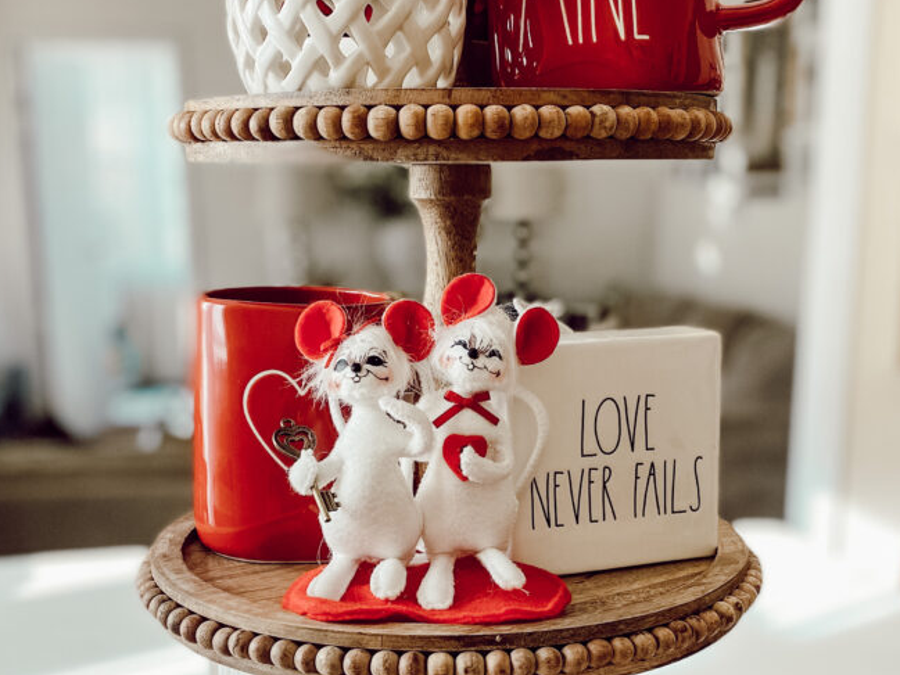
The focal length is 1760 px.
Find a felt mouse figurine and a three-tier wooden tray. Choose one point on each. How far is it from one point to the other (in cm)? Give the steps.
Felt mouse figurine: at (476, 435), depth ≈ 63.0 cm
Three-tier wooden tray: at (430, 659), depth ≈ 59.9 cm
Difference across the image ≈ 8.0 cm
Depth difference = 63.0 − 59.9 = 3.1 cm
Total distance = √(difference across the image² + depth difference²) = √(8.0² + 3.1²) = 8.6 cm
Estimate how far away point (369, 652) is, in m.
0.60
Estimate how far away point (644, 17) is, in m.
0.64
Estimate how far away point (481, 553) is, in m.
0.65
